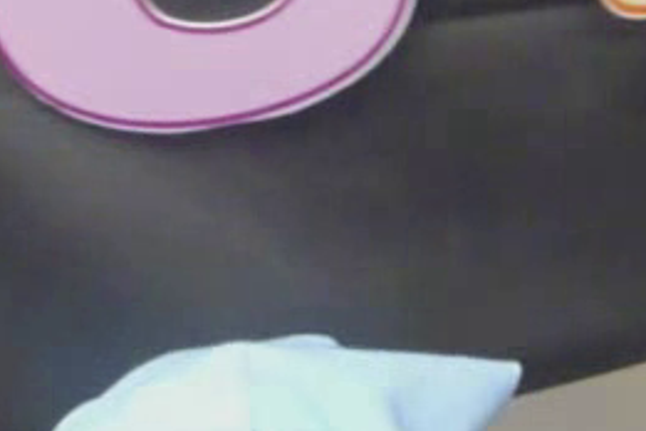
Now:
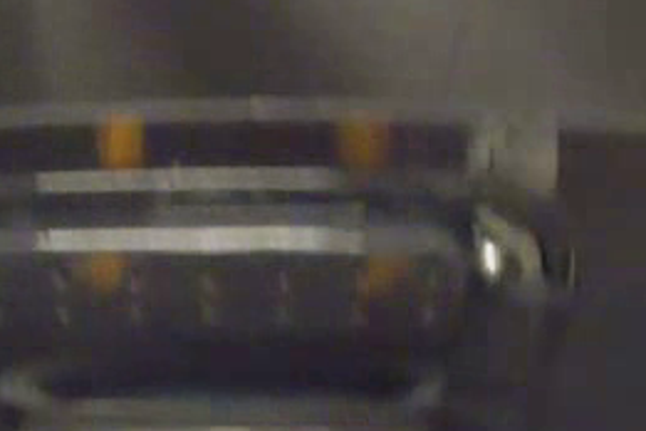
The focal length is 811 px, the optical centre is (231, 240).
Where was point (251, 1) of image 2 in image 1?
[50, 247]
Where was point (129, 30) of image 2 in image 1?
out of view
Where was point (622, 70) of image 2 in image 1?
[361, 234]
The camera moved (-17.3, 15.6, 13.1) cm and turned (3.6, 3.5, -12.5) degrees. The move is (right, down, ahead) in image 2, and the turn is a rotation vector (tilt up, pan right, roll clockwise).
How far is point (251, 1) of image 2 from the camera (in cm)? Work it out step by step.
In image 1: (50, 247)
Lens distortion: too large to triangulate
Depth: about 41.9 cm
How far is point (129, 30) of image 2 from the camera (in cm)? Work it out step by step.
In image 1: out of view, so can't triangulate
Depth: about 42.9 cm
